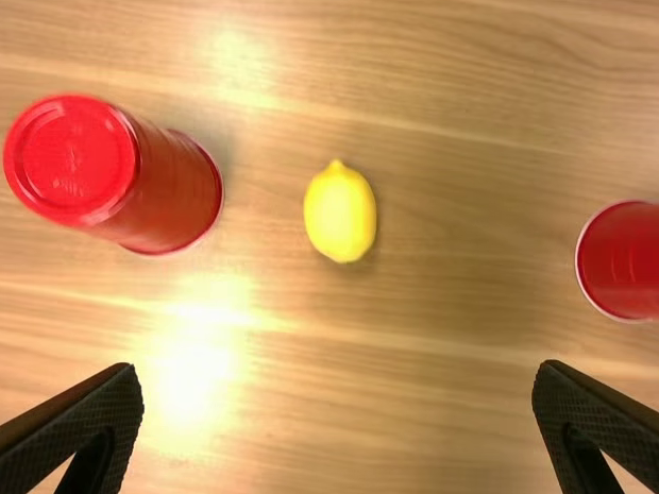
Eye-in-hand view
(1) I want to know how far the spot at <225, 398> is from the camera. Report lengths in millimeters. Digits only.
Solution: 306
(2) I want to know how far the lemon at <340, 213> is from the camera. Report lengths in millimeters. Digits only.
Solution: 267
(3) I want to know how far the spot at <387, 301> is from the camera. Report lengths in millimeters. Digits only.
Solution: 313
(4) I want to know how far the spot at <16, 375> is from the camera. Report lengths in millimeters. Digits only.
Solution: 299
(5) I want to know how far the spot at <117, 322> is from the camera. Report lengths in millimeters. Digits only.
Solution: 303
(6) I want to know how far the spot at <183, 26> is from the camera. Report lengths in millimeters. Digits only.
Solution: 307
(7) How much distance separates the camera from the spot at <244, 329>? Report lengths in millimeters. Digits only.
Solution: 307
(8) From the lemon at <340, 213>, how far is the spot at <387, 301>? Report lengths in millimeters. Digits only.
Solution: 85
